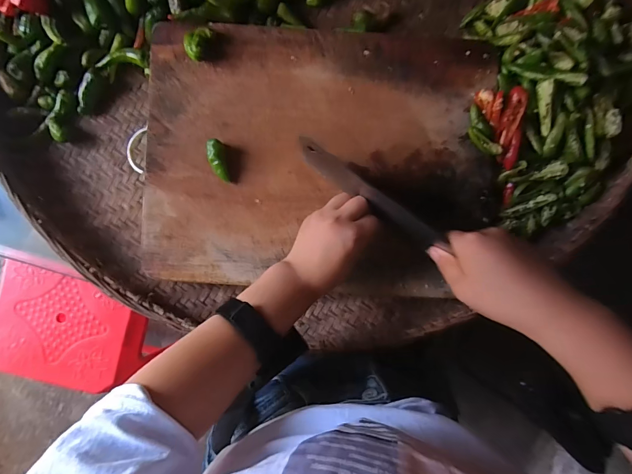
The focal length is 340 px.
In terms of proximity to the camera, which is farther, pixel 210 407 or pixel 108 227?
pixel 108 227

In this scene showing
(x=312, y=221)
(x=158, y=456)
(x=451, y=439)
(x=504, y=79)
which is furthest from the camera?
(x=504, y=79)

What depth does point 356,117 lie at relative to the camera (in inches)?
15.16

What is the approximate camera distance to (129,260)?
16.17 inches

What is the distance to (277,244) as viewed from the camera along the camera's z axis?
0.385 m

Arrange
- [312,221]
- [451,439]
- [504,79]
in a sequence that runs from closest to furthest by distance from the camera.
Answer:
1. [451,439]
2. [312,221]
3. [504,79]

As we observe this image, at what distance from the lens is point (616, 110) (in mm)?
355

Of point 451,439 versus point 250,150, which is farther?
point 250,150

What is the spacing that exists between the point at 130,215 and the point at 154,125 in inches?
4.54

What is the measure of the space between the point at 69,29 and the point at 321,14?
0.289 m

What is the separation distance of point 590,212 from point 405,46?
0.930ft

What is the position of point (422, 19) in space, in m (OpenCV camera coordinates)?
(0.129, -0.263, 0.407)

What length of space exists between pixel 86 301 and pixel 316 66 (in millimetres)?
651

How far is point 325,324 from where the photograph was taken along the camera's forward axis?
0.417 metres

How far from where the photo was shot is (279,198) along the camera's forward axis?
15.32 inches

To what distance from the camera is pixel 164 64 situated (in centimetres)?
37.7

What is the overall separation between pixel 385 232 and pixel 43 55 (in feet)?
1.429

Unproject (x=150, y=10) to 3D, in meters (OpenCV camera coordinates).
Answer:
(-0.184, -0.252, 0.375)

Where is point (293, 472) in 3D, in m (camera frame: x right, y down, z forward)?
(-0.011, 0.117, 0.167)

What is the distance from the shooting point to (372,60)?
0.378 meters

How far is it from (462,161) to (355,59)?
0.548 feet

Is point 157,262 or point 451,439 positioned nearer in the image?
point 451,439

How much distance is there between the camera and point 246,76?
1.262ft
